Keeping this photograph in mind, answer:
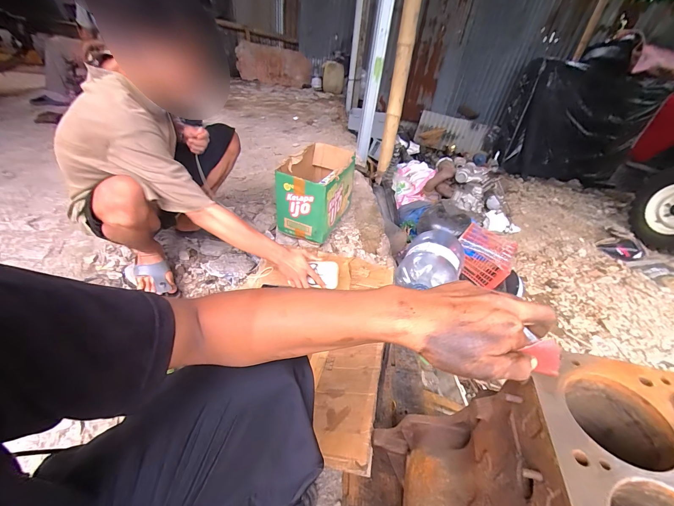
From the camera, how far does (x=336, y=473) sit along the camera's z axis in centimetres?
62.2

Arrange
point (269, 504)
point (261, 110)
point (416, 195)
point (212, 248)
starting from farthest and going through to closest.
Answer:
point (261, 110) > point (416, 195) > point (212, 248) > point (269, 504)

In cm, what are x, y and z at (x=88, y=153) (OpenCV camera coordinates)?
(-58.6, -23.6, 68.4)

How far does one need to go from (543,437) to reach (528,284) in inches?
82.29

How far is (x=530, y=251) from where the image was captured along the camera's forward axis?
2.262 meters

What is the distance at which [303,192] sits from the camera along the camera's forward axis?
1.052 m

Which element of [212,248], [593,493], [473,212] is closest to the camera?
[593,493]

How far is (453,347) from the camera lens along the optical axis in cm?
24.8

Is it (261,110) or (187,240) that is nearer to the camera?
(187,240)

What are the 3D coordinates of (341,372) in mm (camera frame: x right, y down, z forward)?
(12, 295, 719)

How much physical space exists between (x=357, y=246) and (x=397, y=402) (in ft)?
2.259

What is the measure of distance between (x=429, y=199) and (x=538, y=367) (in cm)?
187.3

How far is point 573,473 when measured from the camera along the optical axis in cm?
21.9

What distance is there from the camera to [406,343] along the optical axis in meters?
0.261

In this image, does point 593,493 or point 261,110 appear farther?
point 261,110

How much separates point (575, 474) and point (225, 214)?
2.471ft

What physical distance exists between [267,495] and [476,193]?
5.669 feet

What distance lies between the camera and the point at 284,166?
1.100 m

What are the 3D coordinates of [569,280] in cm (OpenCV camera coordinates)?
(161.7, 19.1, 202.2)

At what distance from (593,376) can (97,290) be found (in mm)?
470

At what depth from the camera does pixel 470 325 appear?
25.1cm

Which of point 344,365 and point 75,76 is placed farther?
point 75,76

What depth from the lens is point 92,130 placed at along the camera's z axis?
651 millimetres
